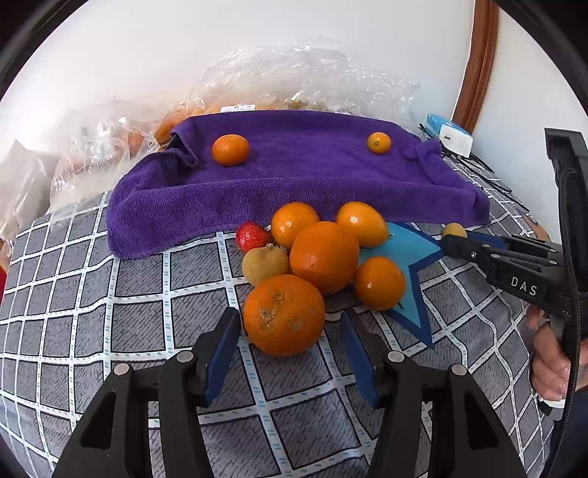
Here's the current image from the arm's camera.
is the camera less than 30 cm away from the surface at [365, 196]

yes

Compared with the surface at [454, 332], is the surface at [407, 77] closer to the camera?

no

Looking at this photo, is the large blemished orange at [283, 313] farther from the camera than the surface at [423, 328]?

no

distance camera the surface at [280, 260]
Answer in centimeters. Just the number.

12.4

